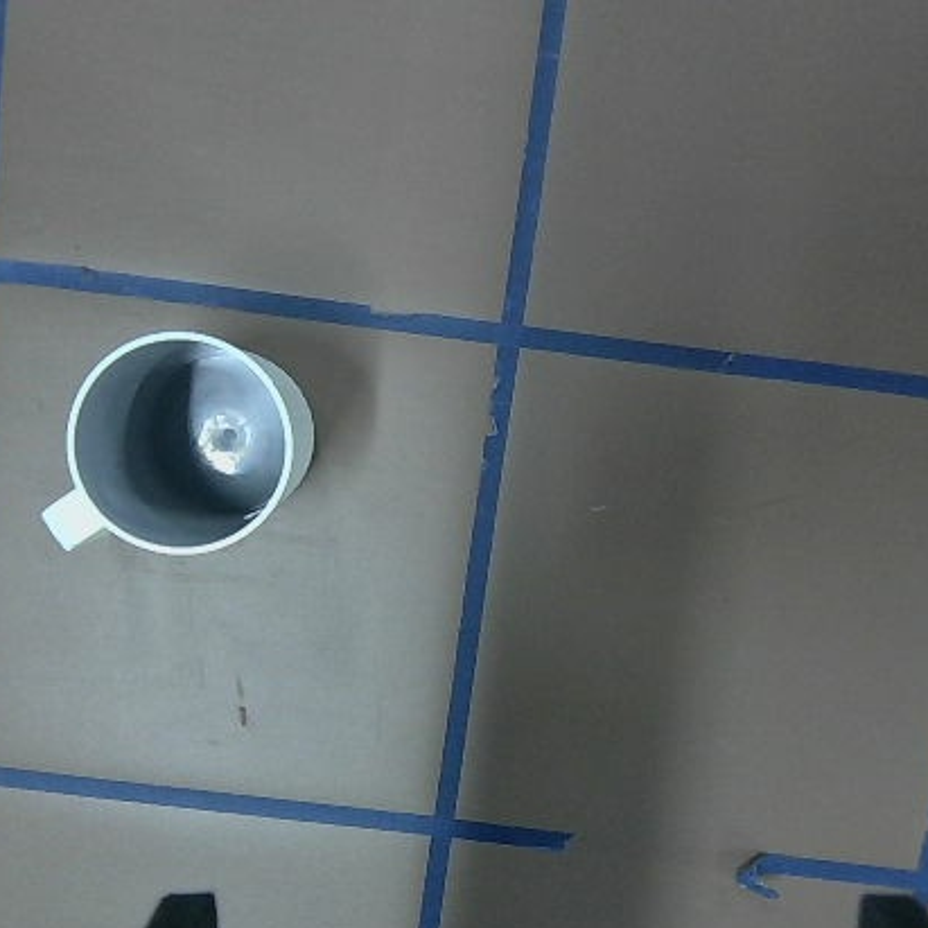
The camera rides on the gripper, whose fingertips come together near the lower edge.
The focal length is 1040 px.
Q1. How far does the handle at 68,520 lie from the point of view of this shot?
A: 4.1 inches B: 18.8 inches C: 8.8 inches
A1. B

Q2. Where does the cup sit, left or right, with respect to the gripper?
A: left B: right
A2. A

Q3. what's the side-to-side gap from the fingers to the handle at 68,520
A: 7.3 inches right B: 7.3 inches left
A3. B

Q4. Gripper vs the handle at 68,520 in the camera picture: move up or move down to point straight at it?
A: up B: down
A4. A

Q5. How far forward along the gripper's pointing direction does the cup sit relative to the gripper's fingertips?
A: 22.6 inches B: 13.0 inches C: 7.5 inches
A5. B

